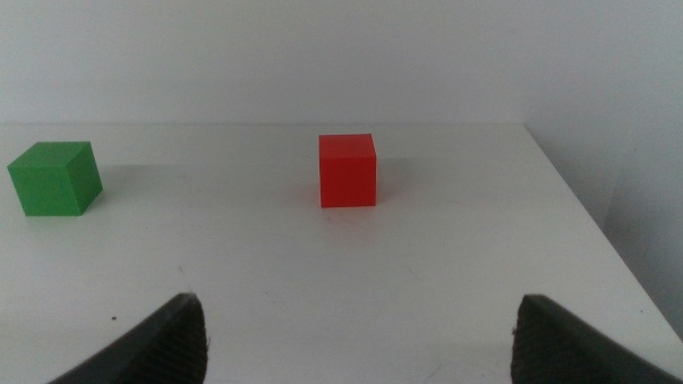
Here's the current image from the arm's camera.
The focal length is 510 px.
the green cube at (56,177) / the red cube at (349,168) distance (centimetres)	25.2
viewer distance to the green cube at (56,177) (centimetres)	43.9
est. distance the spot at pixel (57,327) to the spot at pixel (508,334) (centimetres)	29.6
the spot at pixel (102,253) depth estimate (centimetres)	40.8
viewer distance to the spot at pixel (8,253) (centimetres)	40.4
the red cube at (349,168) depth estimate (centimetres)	44.3
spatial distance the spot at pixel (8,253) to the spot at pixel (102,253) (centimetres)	7.3
